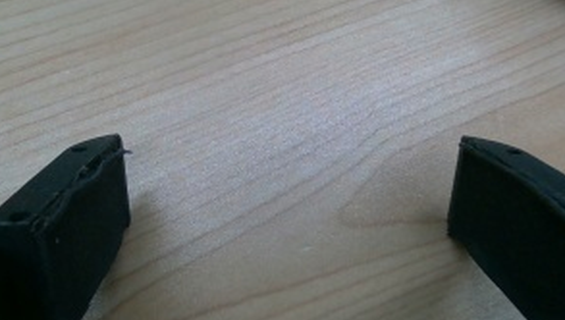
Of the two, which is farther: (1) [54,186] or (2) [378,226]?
(2) [378,226]

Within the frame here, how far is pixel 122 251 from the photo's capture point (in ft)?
0.319

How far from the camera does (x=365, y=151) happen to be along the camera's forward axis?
4.48 inches

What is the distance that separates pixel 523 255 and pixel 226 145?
69 mm

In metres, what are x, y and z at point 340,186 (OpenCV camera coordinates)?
(0.014, 0.006, 0.109)

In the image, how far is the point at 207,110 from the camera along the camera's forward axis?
0.115 m

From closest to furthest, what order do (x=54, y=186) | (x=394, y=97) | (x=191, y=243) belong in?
(x=54, y=186), (x=191, y=243), (x=394, y=97)

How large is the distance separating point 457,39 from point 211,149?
0.278 ft

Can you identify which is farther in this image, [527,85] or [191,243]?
[527,85]

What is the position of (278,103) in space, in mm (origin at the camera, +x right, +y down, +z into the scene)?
(-1, -16, 118)

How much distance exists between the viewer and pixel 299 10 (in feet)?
0.440

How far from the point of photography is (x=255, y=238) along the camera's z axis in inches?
4.00

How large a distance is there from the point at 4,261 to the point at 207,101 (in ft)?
0.226

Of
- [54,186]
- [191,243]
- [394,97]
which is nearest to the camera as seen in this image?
[54,186]

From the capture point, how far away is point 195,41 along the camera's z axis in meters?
0.126

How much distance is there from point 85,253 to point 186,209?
1.35 inches

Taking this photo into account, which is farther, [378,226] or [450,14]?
[450,14]

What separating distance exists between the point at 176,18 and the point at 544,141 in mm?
113

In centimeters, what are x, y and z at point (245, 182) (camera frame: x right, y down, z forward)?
(-1.0, 0.6, 10.7)

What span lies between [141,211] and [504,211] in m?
0.078

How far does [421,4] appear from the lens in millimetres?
139

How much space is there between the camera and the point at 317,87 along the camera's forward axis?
0.121 meters

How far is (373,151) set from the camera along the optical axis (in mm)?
114
